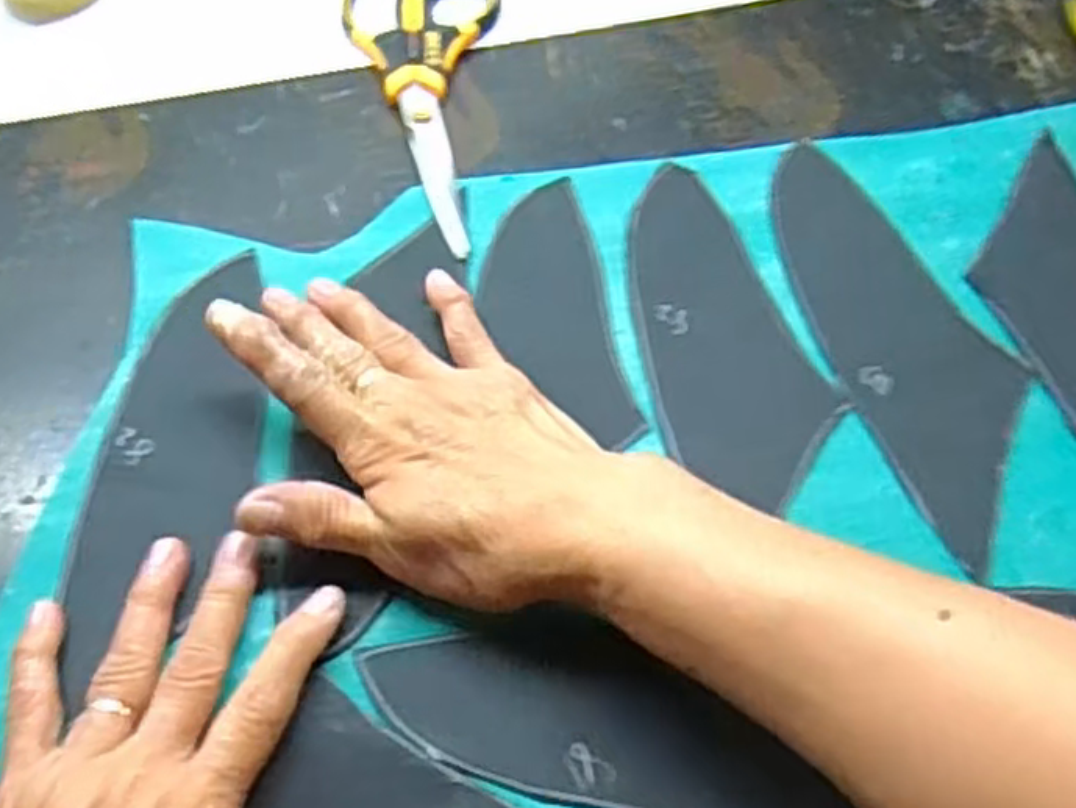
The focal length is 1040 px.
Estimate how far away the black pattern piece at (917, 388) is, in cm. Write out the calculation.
Opposite edges: (780, 163), (1000, 496)
Actual size ≈ 16.4 cm
Size in pixels = √((1000 − 780)² + (496 − 163)²) = 399 px
Distance from the camera = focal length × actual size / size in pixels = 1040 × 16.4 / 399 = 42.7 cm
